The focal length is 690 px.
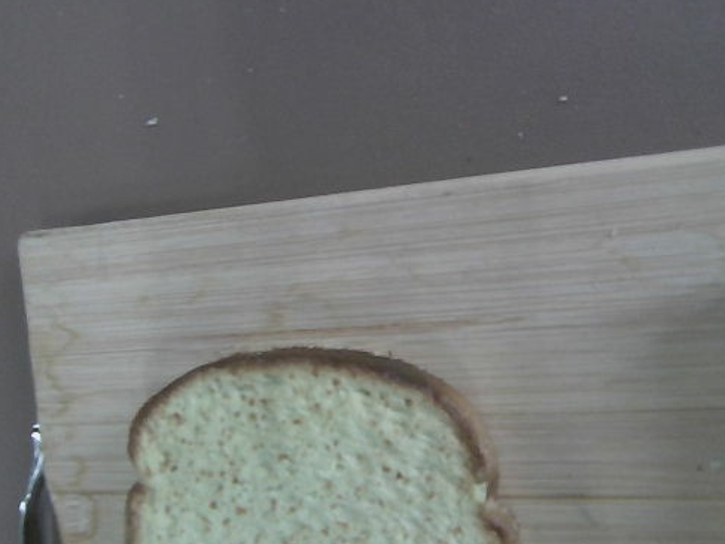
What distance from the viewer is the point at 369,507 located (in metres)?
0.181

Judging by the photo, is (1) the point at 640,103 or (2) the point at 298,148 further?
(2) the point at 298,148

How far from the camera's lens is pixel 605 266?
0.175 metres

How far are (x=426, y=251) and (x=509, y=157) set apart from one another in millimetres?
38

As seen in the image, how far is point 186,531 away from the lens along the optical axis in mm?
197

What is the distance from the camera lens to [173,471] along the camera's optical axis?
0.196m

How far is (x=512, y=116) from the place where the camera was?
7.73 inches

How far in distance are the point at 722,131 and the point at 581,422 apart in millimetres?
86

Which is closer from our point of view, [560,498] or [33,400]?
[560,498]

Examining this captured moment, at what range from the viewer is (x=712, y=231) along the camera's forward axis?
0.550ft

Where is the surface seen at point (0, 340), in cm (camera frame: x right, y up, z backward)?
(-13.1, -2.5, -25.4)

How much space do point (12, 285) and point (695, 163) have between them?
22.7 centimetres

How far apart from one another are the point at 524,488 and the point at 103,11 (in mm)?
203

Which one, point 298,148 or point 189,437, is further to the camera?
point 298,148

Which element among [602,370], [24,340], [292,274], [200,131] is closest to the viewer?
[602,370]

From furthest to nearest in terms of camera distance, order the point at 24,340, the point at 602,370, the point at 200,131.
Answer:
the point at 24,340 > the point at 200,131 > the point at 602,370

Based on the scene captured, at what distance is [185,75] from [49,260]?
0.244 ft

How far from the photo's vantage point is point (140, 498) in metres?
0.200

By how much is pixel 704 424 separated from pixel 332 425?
9.4cm

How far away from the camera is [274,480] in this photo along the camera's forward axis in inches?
7.37

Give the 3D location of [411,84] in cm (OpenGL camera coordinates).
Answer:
(1.5, 5.6, -20.4)

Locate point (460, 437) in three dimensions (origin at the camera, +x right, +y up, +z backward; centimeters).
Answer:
(2.5, -4.1, -17.4)

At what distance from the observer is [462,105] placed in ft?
0.658
